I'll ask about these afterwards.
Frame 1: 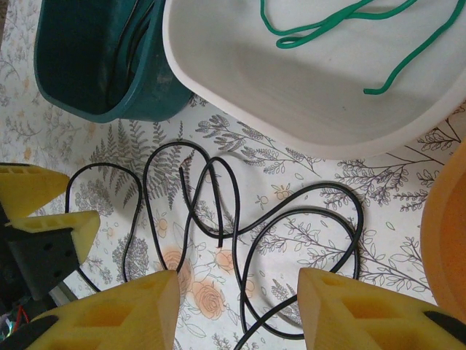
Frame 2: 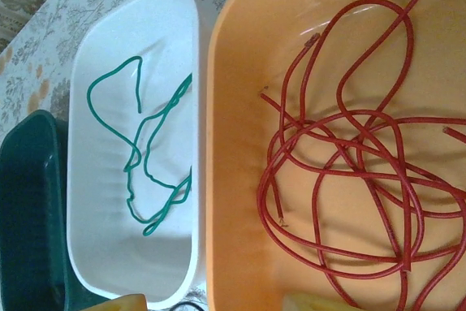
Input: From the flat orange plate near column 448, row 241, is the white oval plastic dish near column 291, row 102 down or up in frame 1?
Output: Up
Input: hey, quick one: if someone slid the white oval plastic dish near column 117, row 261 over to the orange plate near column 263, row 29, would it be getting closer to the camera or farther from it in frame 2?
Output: Closer
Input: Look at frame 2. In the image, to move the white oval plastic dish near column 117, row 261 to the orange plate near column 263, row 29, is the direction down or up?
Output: Up
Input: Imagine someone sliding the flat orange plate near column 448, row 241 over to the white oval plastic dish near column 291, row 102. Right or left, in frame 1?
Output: Left
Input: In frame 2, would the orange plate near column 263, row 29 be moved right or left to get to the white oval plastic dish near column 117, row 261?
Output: Left
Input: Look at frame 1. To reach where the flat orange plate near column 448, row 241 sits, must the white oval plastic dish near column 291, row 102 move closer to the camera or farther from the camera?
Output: Closer
